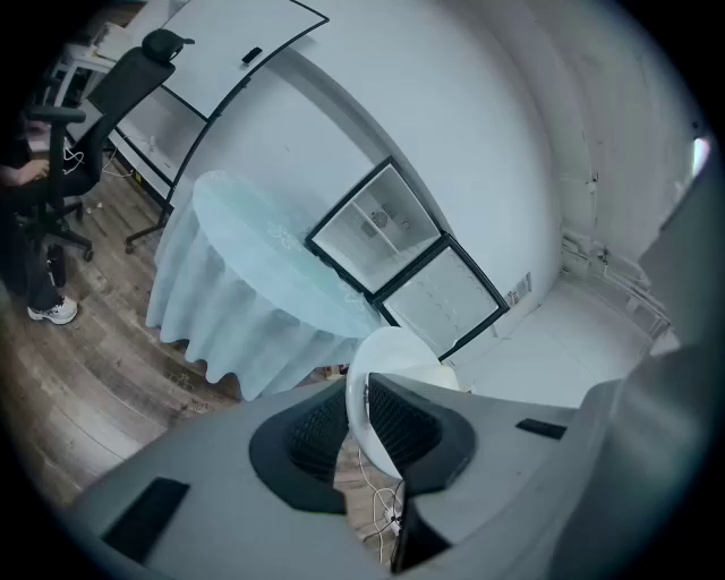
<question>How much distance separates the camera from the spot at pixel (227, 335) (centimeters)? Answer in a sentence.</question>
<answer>From where the picture was taken, the spot at pixel (227, 335) is about 32.8 centimeters away.</answer>
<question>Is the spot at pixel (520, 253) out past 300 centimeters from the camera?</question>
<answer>no</answer>
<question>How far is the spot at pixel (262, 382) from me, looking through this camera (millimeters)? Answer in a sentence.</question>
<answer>The z-distance from the camera to the spot at pixel (262, 382) is 434 millimeters.</answer>
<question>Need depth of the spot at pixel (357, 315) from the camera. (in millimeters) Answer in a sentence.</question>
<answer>From the lens, the spot at pixel (357, 315) is about 603 millimeters away.</answer>
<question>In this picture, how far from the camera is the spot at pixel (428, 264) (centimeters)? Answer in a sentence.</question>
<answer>Relative to the camera, the spot at pixel (428, 264) sits at a depth of 68.8 centimeters.</answer>
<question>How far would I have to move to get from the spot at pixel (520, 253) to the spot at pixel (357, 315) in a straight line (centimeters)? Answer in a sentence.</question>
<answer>The estimated distance from the spot at pixel (357, 315) to the spot at pixel (520, 253) is 209.6 centimeters.</answer>
